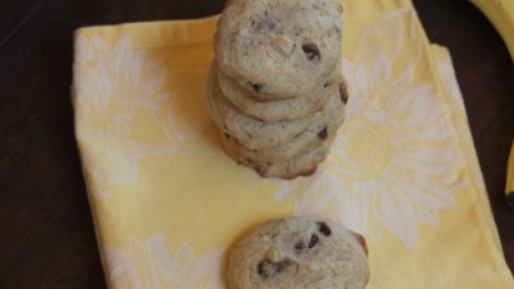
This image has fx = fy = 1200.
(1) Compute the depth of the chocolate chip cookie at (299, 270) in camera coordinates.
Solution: Estimated at 54.0 centimeters.
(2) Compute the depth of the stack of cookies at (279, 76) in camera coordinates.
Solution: Maybe 51.6 centimeters.
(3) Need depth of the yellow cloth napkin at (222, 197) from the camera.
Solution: Looks like 57.2 centimeters.
